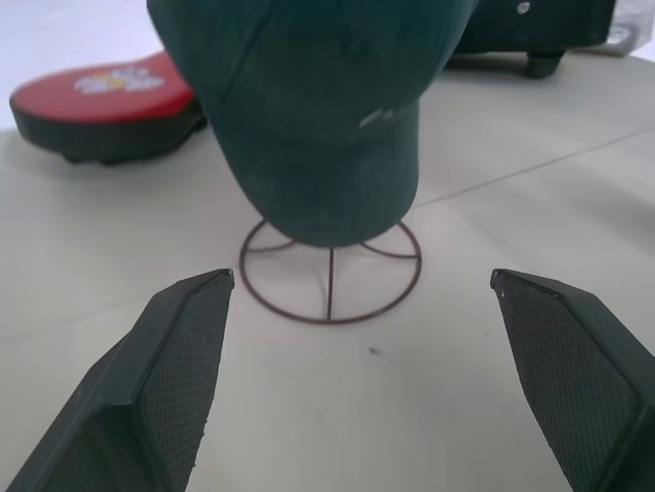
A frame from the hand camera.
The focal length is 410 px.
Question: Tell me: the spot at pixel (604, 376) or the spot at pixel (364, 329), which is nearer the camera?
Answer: spot at pixel (604, 376)

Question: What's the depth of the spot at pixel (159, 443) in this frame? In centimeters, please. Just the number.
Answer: 6.2

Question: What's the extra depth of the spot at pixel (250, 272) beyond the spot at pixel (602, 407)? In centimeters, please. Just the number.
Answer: 25.5

